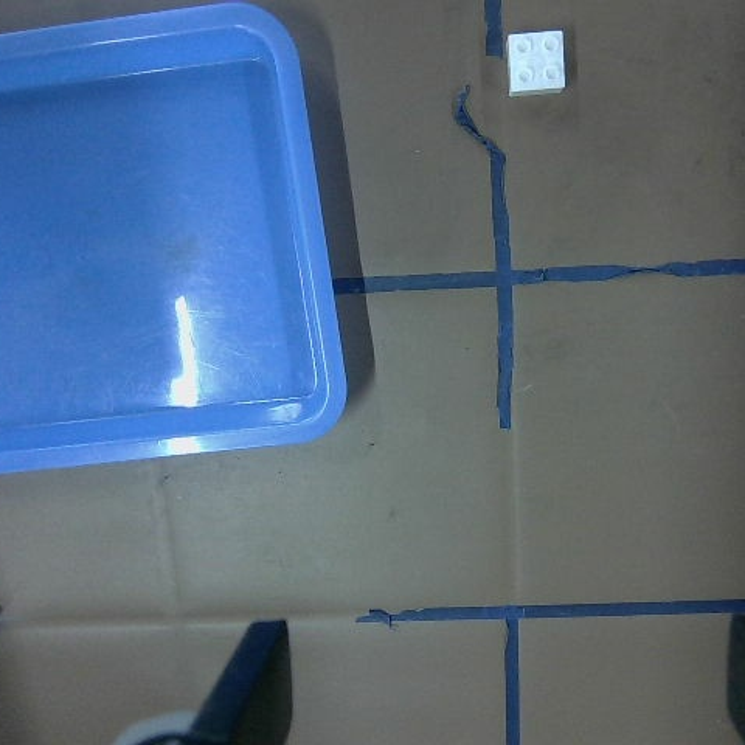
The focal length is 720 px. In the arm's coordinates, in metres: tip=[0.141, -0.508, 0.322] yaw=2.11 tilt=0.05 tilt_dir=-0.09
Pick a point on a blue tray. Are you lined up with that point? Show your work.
Blue tray: pixel (143, 301)
Going straight down, the gripper lands at: (485, 384)
Gap right in the picture ≈ -0.225 m
Gap up in the picture ≈ 0.061 m
Picture right, in the arm's axes = (cos(yaw), sin(yaw)) = (cos(2.11), sin(2.11)) = (-0.513, 0.858)
Picture up, in the arm's axes = (-sin(yaw), cos(yaw)) = (-0.858, -0.513)
Move = gap right × picture right + gap up × picture up = -0.225 × (-0.513, 0.858) + 0.061 × (-0.858, -0.513) = (0.063, -0.224) m
Goal = tip + move = (0.141, -0.508) + (0.063, -0.224) = (0.204, -0.732) m
Distance to move = √(0.063² + (-0.224)²) = 0.233 m
Lined up (within 0.02 m)? 0.233 ≥ 0.02, so no
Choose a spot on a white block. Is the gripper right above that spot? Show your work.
White block: pixel (536, 65)
Going straight down, the gripper lands at: (485, 384)
Gap right in the picture ≈ 0.033 m
Gap up in the picture ≈ 0.195 m
Picture right, in the arm's axes = (cos(yaw), sin(yaw)) = (cos(2.11), sin(2.11)) = (-0.513, 0.858)
Picture up, in the arm's axes = (-sin(yaw), cos(yaw)) = (-0.858, -0.513)
Move = gap right × picture right + gap up × picture up = 0.033 × (-0.513, 0.858) + 0.195 × (-0.858, -0.513) = (-0.184, -0.072) m
Goal = tip + move = (0.141, -0.508) + (-0.184, -0.072) = (-0.043, -0.580) m
Distance to move = √((-0.184)² + (-0.072)²) = 0.198 m
Lined up (within 0.02 m)? 0.198 ≥ 0.02, so no
